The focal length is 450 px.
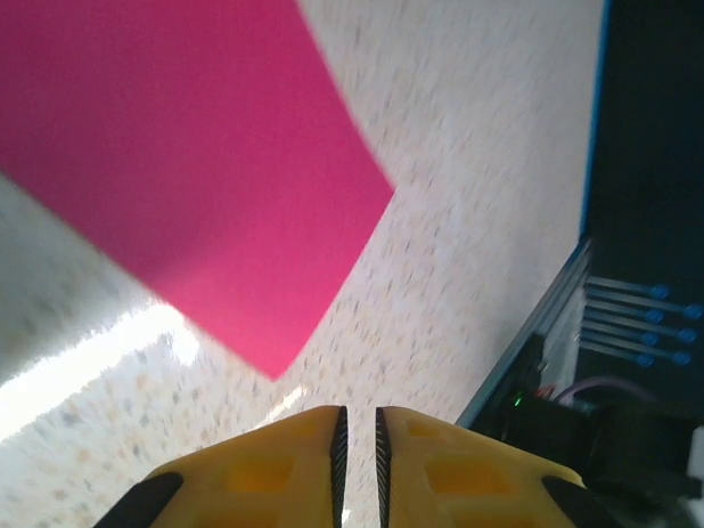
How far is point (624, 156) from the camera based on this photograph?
0.53m

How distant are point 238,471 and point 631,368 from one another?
2.311 ft

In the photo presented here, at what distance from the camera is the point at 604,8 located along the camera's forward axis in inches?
16.97

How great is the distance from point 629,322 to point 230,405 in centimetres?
62.0

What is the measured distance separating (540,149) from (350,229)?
0.24 m

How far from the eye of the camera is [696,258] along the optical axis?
0.53 meters

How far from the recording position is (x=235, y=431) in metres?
0.15

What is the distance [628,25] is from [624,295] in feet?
1.09

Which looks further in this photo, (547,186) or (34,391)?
(547,186)

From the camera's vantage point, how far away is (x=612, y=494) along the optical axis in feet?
0.98

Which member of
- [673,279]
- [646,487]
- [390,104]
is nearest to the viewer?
[390,104]

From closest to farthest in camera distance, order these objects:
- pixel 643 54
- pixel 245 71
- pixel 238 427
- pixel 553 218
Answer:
1. pixel 245 71
2. pixel 238 427
3. pixel 553 218
4. pixel 643 54

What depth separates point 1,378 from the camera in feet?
0.31

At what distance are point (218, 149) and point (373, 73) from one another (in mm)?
78

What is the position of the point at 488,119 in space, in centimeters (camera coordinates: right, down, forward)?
(8.2, -8.7, 26.5)

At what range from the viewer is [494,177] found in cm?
29.0

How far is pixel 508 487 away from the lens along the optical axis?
0.06m

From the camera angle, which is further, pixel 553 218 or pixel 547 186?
pixel 553 218

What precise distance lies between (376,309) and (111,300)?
4.77 inches

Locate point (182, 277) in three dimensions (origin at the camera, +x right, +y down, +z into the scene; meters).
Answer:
(-0.047, 0.004, 0.124)

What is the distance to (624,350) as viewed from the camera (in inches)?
24.43

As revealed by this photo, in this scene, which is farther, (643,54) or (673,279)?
(673,279)

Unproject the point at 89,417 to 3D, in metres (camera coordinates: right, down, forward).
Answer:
(-0.066, 0.039, 0.111)
